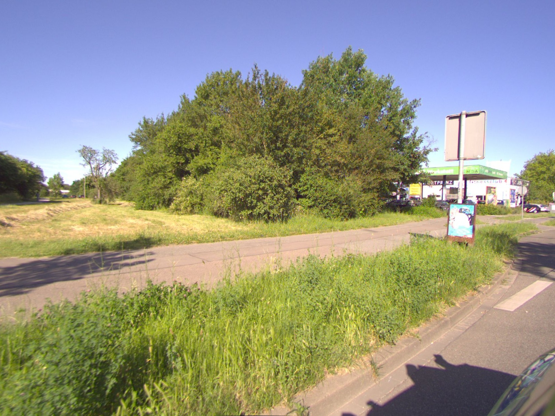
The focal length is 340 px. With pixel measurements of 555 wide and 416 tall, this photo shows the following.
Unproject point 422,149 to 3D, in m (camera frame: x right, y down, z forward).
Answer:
(10.51, -4.12, 25.76)

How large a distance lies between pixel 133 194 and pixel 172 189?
37.8 ft

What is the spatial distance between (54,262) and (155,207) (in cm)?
2115

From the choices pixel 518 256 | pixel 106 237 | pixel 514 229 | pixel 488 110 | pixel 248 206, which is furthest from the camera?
pixel 514 229

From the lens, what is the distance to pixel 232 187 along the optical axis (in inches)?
507

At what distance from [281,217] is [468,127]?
7.81 meters

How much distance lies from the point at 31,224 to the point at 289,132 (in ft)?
37.7

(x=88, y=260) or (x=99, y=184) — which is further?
(x=99, y=184)

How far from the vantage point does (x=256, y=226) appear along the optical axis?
43.9ft

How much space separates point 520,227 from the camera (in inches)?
737

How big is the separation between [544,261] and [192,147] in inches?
745

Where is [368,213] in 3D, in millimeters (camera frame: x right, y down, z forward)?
(5928, 331, 23014)

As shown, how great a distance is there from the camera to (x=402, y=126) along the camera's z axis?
25.3 metres

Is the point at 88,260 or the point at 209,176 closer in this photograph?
the point at 88,260

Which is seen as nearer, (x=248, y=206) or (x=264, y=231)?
(x=264, y=231)

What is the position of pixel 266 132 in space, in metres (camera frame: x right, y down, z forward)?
(-0.54, -3.50, 16.60)

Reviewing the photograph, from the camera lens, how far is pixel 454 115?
10.1 meters

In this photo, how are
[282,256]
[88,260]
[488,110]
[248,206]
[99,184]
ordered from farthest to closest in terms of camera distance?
[99,184], [248,206], [488,110], [282,256], [88,260]

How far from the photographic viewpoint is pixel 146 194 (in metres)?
27.6

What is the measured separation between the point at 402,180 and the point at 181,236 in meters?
24.3

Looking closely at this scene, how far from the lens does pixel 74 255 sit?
22.5ft

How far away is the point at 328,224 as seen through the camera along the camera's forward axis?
15.4 meters

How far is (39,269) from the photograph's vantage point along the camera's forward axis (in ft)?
18.6
